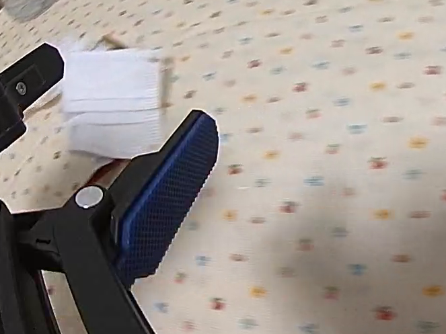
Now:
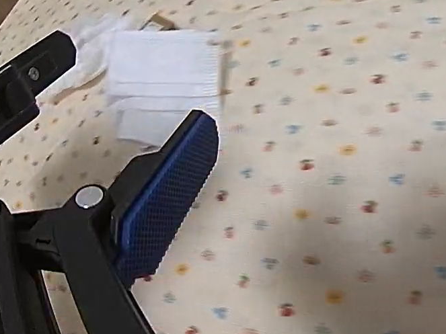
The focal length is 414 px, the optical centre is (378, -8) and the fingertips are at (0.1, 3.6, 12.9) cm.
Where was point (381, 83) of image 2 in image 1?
[304, 91]
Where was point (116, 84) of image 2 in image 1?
[70, 102]
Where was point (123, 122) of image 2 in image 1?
[77, 136]
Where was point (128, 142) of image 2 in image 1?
[83, 154]
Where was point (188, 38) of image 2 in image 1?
[133, 56]
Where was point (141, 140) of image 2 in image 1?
[94, 152]
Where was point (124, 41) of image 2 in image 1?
[79, 61]
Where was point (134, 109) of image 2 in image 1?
[86, 124]
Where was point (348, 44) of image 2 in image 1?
[275, 55]
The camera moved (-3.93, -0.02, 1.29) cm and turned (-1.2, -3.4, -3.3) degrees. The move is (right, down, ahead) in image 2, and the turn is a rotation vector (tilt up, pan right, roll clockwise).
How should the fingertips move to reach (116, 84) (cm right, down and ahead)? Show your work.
Same point in image 1: (70, 102)
Lens distortion: too large to triangulate
Depth by eye ≈ 25.4 cm
Right of the camera ≈ -19.3 cm
Down from the camera ≈ 6.7 cm
From the fingertips = (right, down, depth) − fingertips = (-19.3, 6.7, 25.4) − (0.1, 3.6, 12.9) = (-19.4, 3.1, 12.5) cm
Is that point where the fingertips would close? no
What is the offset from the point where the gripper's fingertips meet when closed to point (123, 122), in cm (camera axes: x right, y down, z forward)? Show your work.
Same point in image 1: (77, 136)
Lens distortion: too large to triangulate
Depth by eye ≈ 23.5 cm
Right of the camera ≈ -17.5 cm
Down from the camera ≈ 9.0 cm
From the fingertips = (right, down, depth) − fingertips = (-17.5, 9.0, 23.5) − (0.1, 3.6, 12.9) = (-17.6, 5.4, 10.6) cm
Is that point where the fingertips would close? no
